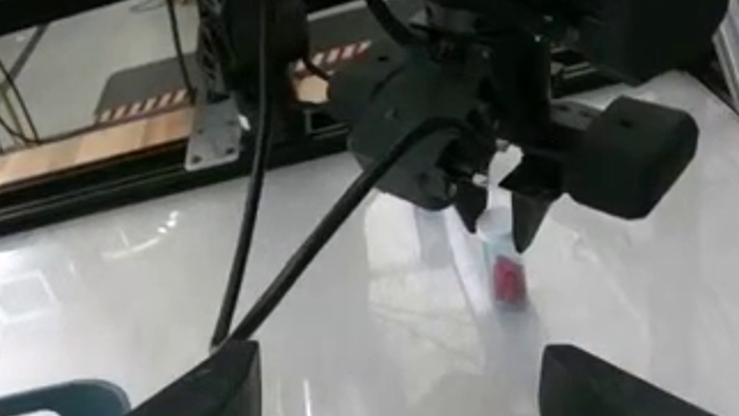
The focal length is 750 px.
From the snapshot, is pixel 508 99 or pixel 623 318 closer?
pixel 508 99

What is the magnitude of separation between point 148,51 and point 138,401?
3.007 m

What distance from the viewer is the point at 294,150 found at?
64.7 cm

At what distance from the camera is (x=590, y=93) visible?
65.3 centimetres

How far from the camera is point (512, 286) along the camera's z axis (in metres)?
0.448

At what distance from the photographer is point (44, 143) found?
0.783m

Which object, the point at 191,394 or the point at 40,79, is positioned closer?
the point at 191,394

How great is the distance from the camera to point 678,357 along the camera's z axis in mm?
402

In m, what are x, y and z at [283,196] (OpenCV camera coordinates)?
(-0.072, -0.009, 0.613)

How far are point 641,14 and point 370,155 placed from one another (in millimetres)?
129

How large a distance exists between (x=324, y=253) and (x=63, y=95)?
2.828 meters

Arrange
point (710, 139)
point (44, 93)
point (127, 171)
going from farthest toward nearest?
point (44, 93) → point (127, 171) → point (710, 139)

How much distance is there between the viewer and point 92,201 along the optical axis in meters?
0.655

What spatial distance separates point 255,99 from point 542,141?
350 millimetres

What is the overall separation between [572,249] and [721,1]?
9.62 inches

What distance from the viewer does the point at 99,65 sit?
3.230 meters

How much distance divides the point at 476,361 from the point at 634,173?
6.34 inches

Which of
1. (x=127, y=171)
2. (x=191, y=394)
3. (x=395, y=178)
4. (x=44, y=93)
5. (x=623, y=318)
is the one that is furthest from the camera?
(x=44, y=93)

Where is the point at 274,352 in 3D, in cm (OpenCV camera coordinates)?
(-6.1, 9.2, 46.7)

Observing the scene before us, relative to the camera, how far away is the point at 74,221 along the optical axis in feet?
2.134

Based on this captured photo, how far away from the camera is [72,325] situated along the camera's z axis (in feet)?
1.740

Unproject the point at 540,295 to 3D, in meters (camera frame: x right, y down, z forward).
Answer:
(0.105, 0.054, 0.461)

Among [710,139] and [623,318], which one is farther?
[710,139]
